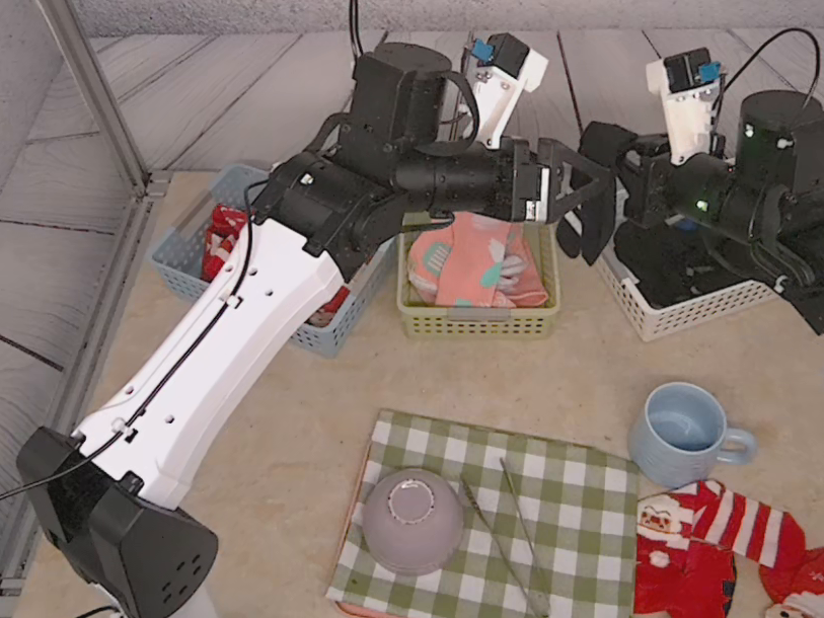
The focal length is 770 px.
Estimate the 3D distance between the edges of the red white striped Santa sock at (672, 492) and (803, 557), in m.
0.155
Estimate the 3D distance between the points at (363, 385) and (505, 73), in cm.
53.8
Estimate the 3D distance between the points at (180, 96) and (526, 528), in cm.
78.9
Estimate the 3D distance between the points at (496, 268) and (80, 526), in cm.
62.0
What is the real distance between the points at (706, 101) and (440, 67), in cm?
23.7
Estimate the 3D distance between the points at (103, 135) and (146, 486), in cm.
88.4
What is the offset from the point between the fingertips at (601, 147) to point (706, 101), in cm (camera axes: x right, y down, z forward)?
6.7, -2.6, -11.1
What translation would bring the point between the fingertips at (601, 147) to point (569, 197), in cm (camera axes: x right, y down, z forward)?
-5.1, 5.4, -13.4
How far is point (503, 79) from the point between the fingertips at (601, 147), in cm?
17.5
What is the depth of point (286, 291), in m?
0.479
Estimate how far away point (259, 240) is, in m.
0.495
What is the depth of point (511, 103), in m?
0.609
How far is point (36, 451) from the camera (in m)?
0.441
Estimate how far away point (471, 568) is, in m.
0.836
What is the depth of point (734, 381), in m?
0.994
